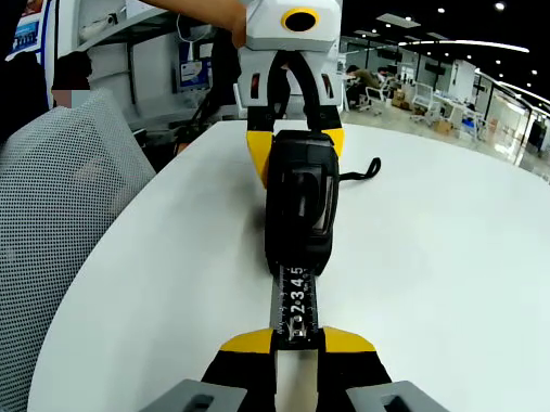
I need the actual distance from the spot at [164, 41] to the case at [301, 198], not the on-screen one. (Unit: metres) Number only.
2.866
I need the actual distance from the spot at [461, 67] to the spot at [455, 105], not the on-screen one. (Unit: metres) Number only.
1.782
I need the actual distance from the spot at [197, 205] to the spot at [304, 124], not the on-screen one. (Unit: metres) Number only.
0.363
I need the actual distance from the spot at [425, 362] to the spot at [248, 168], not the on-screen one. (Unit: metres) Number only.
0.283
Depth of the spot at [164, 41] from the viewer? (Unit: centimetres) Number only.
188.3
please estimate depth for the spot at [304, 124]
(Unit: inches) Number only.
19.8
